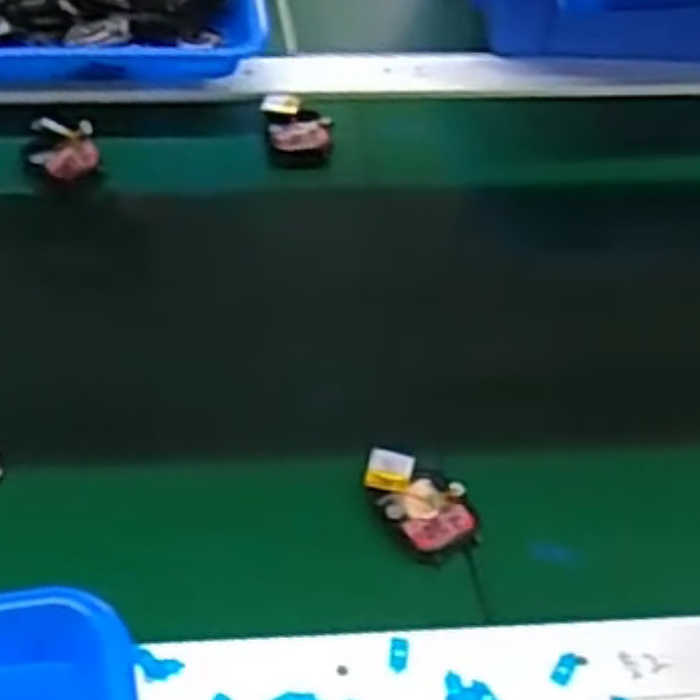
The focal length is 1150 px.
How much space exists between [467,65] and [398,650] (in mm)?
441

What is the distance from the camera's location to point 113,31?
70.4 centimetres

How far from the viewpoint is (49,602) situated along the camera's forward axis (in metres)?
0.421

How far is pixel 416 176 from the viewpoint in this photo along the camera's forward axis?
2.374 feet

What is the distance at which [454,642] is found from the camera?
0.466 m

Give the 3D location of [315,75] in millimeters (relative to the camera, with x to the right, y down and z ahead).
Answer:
(-23, -173, 757)

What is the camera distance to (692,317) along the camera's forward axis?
120.7cm

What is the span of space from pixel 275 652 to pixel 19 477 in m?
0.143

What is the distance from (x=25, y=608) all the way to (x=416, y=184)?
396 mm

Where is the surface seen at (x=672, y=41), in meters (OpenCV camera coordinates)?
(0.202, -0.193, 0.771)

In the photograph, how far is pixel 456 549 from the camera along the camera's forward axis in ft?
1.638

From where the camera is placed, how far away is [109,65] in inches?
27.61

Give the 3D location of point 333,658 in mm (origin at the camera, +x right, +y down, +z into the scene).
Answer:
(-6, 124, 456)

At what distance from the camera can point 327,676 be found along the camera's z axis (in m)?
0.449

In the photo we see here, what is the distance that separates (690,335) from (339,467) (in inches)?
30.77

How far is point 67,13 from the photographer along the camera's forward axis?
0.715m
